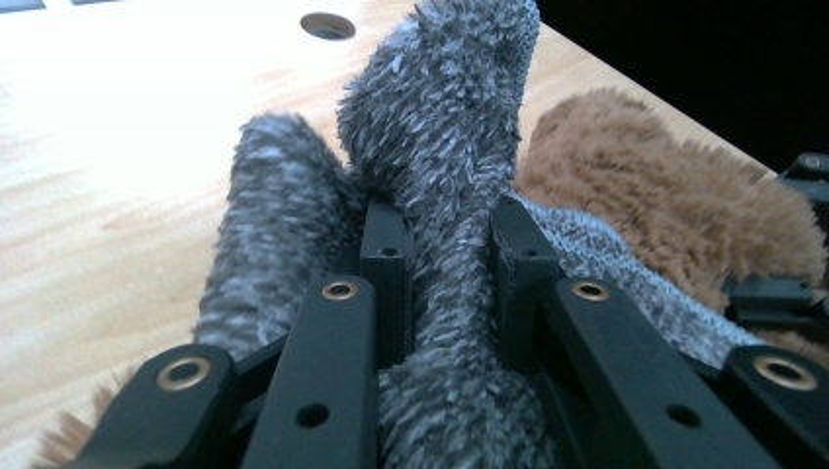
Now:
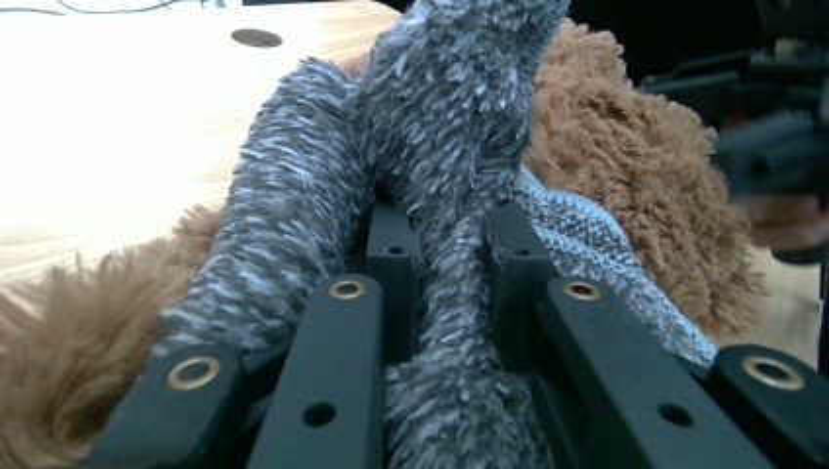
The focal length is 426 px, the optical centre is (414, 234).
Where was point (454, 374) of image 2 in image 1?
moved
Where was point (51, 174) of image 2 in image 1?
[134, 236]
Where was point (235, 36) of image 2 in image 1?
[304, 22]
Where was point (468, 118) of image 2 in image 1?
moved
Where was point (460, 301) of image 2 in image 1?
moved
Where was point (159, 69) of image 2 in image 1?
[229, 77]
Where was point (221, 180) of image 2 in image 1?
hidden
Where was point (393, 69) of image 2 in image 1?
moved
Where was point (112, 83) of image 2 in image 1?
[182, 99]
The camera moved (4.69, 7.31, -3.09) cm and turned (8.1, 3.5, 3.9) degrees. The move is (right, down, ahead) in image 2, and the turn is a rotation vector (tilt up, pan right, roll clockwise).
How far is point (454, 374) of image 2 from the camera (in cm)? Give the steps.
In image 1: it moved, so can't triangulate
Estimated depth ≈ 7.8 cm
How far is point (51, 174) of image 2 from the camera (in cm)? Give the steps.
In image 1: (134, 236)
Lens distortion: small
Corrected for the turn = (134, 236) rotated by (-8.1, -3.5, -3.9) degrees = (94, 319)
Shift in y = 319 - 174 = 145 px
Pixels from centre = 319 - 234 = 85 px
Depth = (focal length * move down - pixels from centre * move ahead) / shift = (426 * 7.31 - 85 * (-3.09)) / 145 = (3114.06 - (-262.65)) / 145 = 3376.71 / 145 = 23.3 cm
